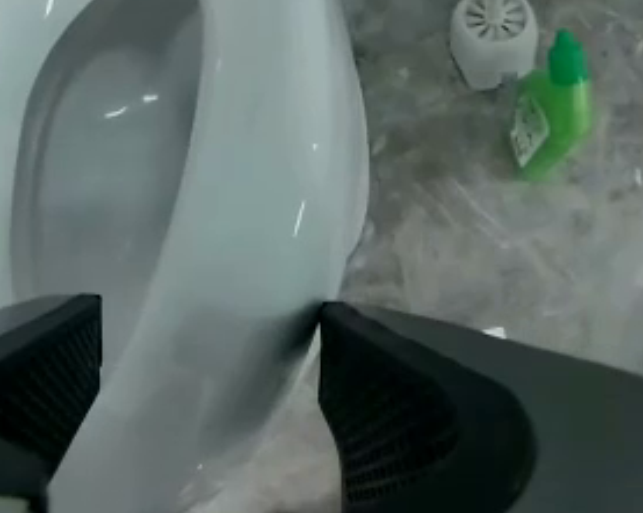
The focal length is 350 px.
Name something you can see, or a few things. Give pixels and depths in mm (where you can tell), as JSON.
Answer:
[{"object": "green plastic bottle", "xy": [546, 110]}, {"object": "white oval plastic toilet seat", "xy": [233, 87]}, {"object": "white toilet brush", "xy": [493, 17], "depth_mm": 375}]

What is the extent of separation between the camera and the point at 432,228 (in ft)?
1.617

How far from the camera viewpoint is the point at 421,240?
0.497 metres

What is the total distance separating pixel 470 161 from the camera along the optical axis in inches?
18.84

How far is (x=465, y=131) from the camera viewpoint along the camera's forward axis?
0.479 m

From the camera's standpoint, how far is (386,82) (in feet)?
1.682

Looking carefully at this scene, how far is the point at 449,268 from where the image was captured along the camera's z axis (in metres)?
0.485

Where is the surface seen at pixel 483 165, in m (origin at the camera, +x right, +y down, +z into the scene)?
(0.221, -0.108, 0.473)

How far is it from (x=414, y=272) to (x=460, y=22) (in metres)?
0.328

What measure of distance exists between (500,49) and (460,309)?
0.318 meters

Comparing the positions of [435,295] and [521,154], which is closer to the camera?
[521,154]

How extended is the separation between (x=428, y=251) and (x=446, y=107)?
0.200 metres

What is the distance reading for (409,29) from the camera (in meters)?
0.500

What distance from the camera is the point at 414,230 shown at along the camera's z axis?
1.640 ft

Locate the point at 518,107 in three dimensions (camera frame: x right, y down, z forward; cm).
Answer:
(23.1, -14.7, 37.5)

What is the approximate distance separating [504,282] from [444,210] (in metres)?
0.118
